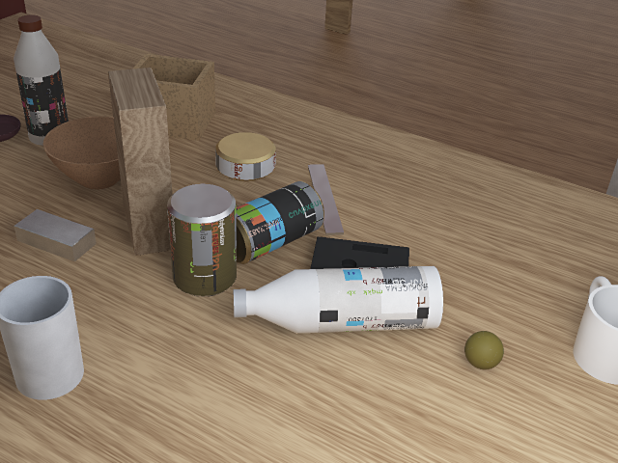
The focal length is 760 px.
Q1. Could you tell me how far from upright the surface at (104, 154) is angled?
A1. ~39 deg

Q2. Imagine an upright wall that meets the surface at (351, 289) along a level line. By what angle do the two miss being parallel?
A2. ~60 deg

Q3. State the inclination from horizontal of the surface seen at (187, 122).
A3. ~90 deg

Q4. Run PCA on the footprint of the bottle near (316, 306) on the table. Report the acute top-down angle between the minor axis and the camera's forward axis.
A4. ~6 deg

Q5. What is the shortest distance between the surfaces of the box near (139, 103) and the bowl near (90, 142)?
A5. ~2 cm

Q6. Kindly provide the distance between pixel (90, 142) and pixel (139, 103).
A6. ~28 cm

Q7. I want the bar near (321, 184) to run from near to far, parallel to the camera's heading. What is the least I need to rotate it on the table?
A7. ~10 deg

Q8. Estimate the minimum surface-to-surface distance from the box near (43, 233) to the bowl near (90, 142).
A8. ~7 cm

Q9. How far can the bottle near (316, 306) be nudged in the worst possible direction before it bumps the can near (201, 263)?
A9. ~4 cm

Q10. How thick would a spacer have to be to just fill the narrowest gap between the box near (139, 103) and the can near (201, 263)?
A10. ~3 cm

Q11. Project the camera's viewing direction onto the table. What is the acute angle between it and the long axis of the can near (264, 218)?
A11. ~47 deg

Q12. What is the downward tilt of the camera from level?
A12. ~36 deg

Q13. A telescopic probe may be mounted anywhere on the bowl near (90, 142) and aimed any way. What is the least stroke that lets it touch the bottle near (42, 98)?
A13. ~6 cm

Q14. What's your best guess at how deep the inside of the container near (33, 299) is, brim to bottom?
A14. ~10 cm

